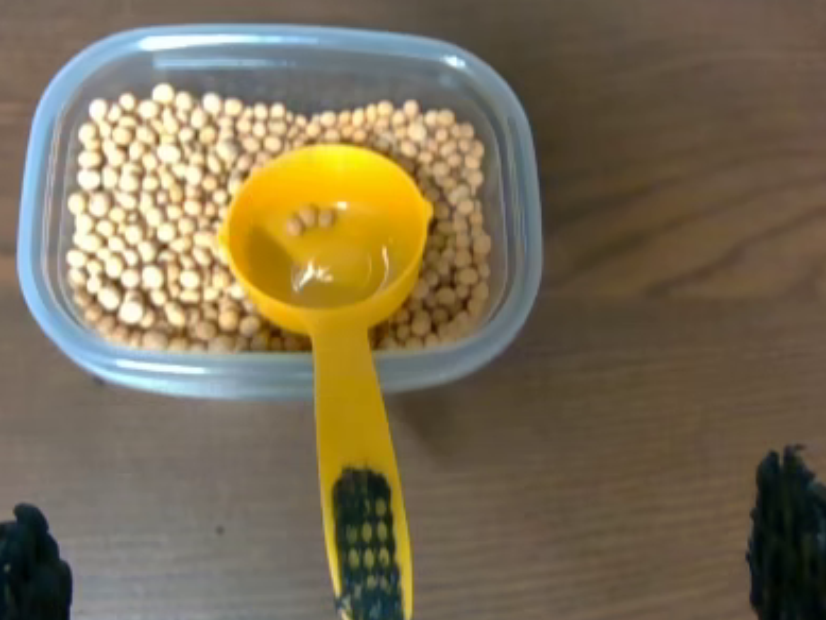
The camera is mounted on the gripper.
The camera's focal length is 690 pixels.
Which way and how far, horizontally and vertically, to line the fingers up with the bowl at pixel (315, 69)?
[A] left 24 mm, up 48 mm
[B] right 24 mm, up 48 mm
[C] left 24 mm, down 48 mm
[D] right 24 mm, down 48 mm
[A] left 24 mm, up 48 mm
Relative to my fingertips, how far to the side is the yellow scoop at pixel (325, 266)?
[A] right 21 mm
[B] left 21 mm
[B] left 21 mm
How far must the end effector move forward until its tips are level with the yellow scoop at pixel (325, 266)?
[A] 99 mm
[B] 63 mm
[C] 40 mm
[D] 154 mm
[D] 154 mm
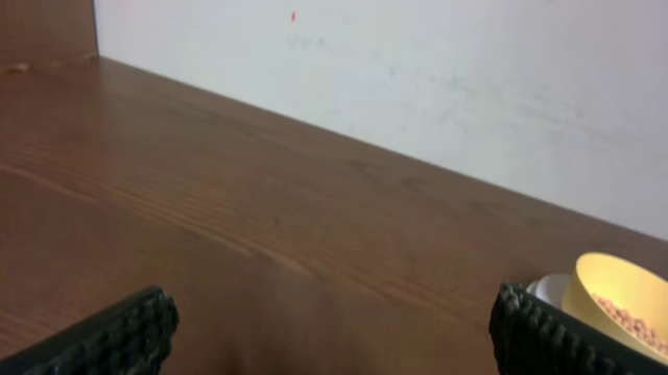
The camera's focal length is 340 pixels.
Relative to my fingertips, how far to the side is the pale yellow bowl at pixel (606, 276)?
[A] right 265 mm
[B] left 265 mm
[A] right 265 mm
How far must the end effector move forward until its tips are level with the pale yellow bowl at pixel (606, 276)?
[A] 530 mm
[B] 110 mm
[C] 186 mm
[D] 314 mm
[C] 186 mm
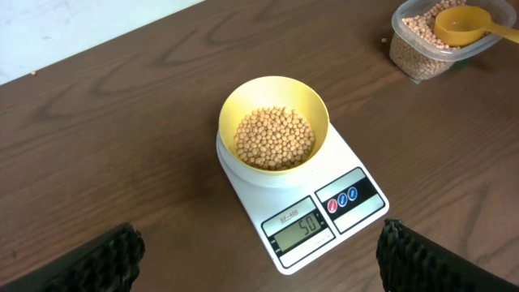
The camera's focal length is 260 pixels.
Relative to my fingertips, how far to the side is the pale yellow bowl at pixel (269, 92) in mm?
right 10 mm
How far must the end effector move forward until its tips are level with the pale yellow bowl at pixel (269, 92)?
[A] 133 mm
[B] 249 mm
[B] 249 mm
